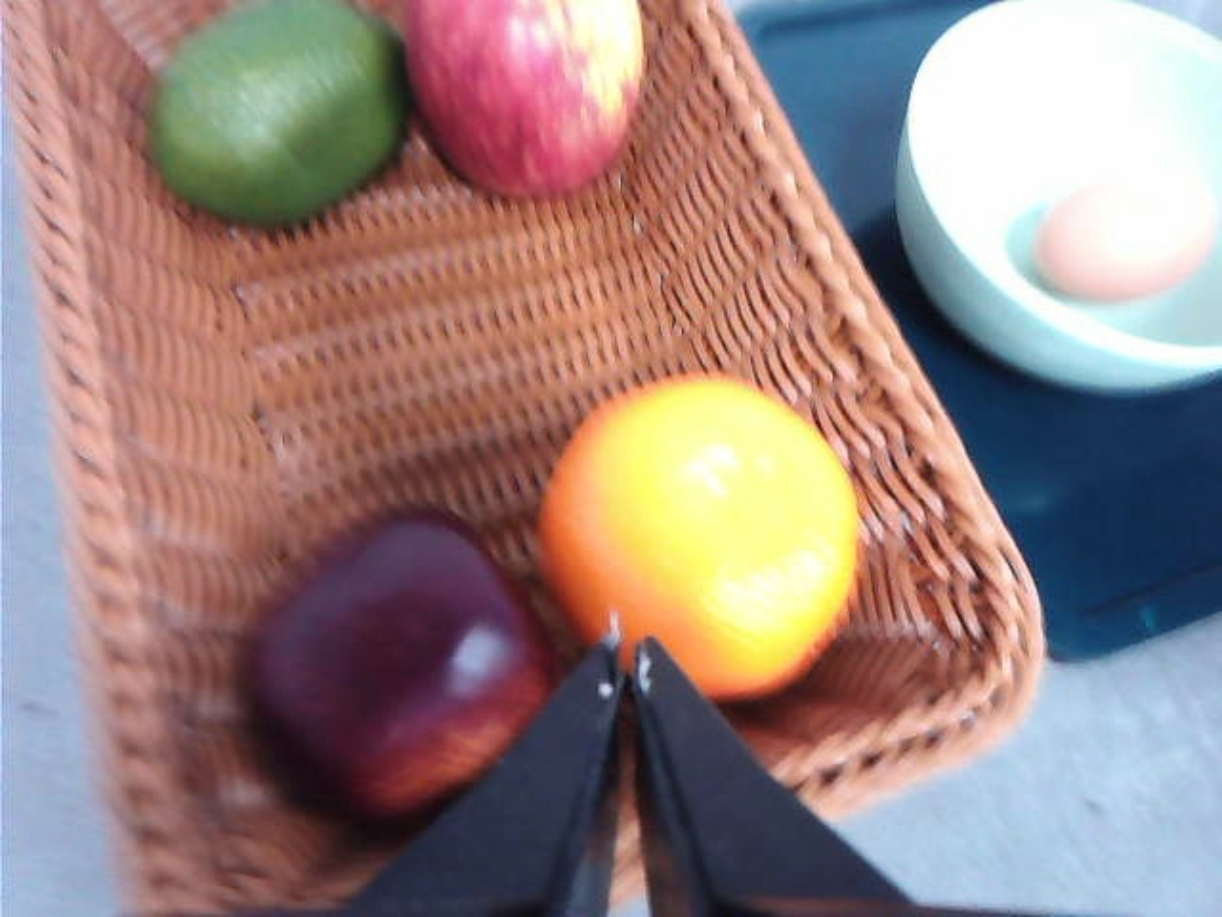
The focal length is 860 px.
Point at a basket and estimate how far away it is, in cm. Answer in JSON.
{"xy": [459, 381], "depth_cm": 26.5}
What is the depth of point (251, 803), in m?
0.180
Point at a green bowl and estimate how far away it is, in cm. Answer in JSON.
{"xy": [1070, 191], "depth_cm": 32.2}
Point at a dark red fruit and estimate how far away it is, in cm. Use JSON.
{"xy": [396, 660], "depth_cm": 17.2}
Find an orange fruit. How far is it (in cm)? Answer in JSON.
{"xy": [697, 532], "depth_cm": 19.0}
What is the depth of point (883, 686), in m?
0.202
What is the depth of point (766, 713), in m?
0.212
